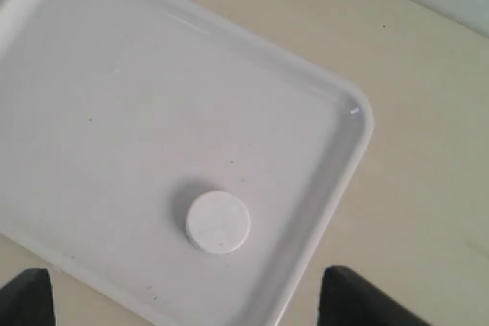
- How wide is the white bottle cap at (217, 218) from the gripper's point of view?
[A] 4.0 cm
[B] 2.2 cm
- A
